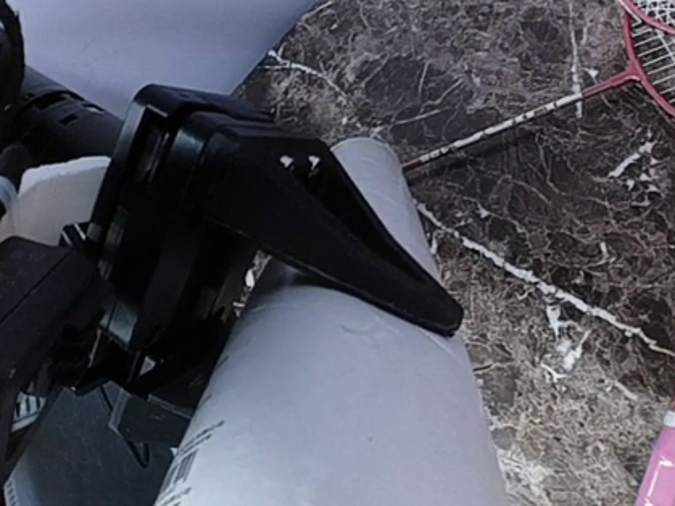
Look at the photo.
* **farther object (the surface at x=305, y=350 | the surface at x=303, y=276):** The surface at x=303, y=276
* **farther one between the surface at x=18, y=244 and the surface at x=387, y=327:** The surface at x=387, y=327
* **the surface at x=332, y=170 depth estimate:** 16.7 centimeters
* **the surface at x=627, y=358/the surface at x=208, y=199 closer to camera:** The surface at x=208, y=199
